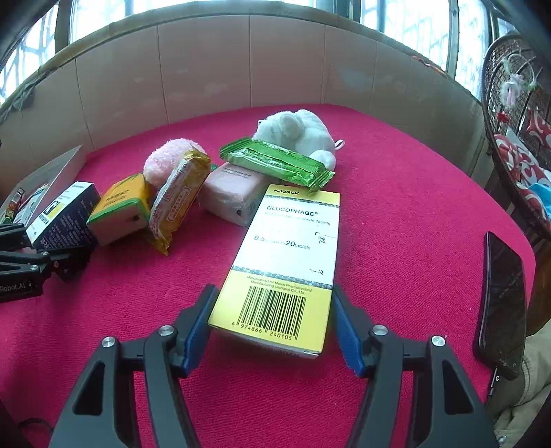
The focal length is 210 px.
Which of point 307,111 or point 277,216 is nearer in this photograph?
point 277,216

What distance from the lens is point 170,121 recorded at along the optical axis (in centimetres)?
39.1

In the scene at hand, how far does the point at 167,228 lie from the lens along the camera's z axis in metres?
0.145

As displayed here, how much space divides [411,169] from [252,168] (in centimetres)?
23.2

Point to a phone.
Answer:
(503, 303)

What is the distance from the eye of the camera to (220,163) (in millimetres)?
241

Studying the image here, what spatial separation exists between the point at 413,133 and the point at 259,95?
71.0 cm

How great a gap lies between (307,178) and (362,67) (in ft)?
1.928

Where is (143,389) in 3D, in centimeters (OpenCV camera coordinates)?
(-7.3, 8.8, 7.8)

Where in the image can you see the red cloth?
(396,207)

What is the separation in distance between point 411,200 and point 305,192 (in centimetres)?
13.3

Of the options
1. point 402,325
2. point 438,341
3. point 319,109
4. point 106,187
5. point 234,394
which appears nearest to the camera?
point 438,341

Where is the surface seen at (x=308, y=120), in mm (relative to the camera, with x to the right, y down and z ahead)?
(39, -124, 207)

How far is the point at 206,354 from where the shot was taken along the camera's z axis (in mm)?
99

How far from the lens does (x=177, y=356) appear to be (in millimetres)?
63

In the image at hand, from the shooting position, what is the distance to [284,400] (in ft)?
0.270

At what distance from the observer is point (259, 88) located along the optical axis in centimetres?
41.5

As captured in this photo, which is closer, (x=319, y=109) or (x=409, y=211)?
(x=409, y=211)

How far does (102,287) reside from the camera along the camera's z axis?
4.78 inches
